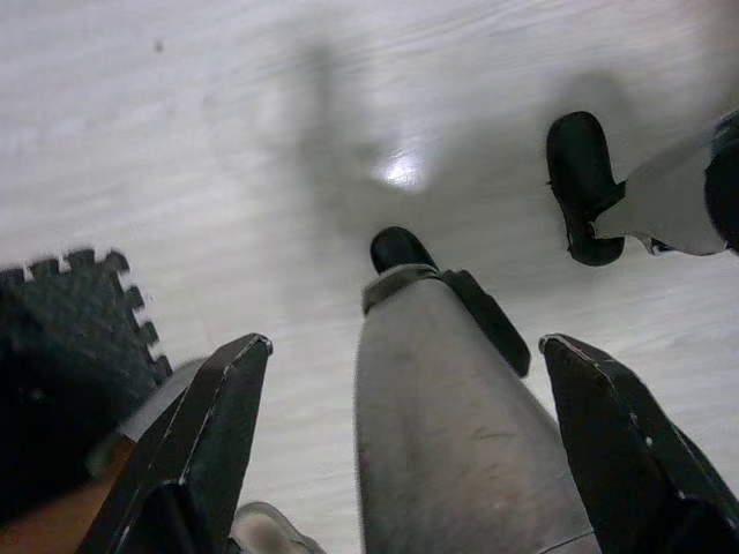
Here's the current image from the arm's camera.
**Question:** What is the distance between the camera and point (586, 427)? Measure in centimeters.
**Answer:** 9.2

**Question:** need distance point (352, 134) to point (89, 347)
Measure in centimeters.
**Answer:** 48.7

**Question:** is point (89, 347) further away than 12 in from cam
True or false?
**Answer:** True

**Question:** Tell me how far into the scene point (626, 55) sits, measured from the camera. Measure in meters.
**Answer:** 0.585

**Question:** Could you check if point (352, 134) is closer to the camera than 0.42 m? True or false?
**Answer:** False

